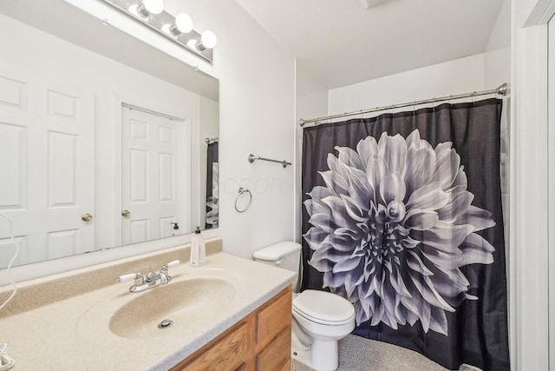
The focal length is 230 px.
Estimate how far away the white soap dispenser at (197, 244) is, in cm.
112.7
